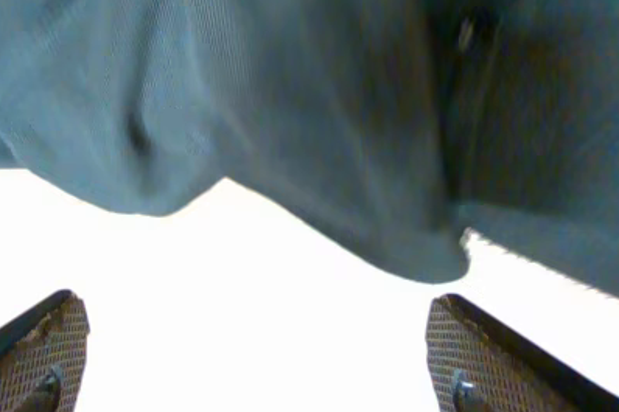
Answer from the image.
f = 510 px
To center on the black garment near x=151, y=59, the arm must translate left.
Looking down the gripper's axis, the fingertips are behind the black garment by 92 millimeters.
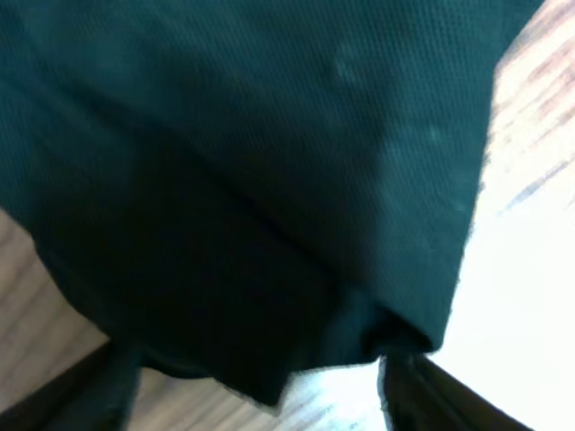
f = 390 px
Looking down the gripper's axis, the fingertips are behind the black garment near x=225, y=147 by 9 millimeters.
